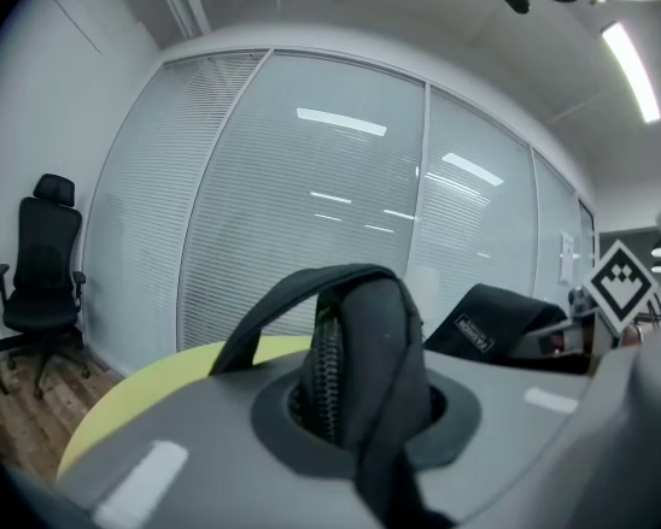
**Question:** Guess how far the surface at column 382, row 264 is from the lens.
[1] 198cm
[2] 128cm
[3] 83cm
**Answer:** 3

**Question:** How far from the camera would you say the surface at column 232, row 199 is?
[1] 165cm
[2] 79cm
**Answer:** 2

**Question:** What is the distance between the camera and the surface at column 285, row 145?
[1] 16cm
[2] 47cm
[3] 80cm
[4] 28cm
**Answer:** 3

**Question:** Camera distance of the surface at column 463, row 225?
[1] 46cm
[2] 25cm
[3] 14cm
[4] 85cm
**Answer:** 4

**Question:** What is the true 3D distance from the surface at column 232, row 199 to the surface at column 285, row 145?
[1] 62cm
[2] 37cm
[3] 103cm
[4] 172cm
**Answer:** 2

